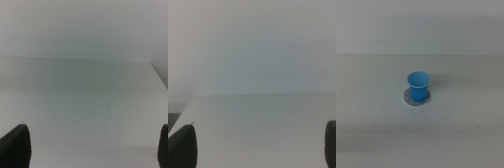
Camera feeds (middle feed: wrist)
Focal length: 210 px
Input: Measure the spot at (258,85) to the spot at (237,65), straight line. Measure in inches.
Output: ~3.5 in.
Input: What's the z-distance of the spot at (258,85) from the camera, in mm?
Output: ~649 mm.
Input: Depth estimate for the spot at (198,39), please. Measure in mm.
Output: ~600 mm.
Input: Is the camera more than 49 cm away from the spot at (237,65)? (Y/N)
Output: Y.
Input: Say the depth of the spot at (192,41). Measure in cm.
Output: ~60.2 cm.
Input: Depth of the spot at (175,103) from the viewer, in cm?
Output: ~68.3 cm.
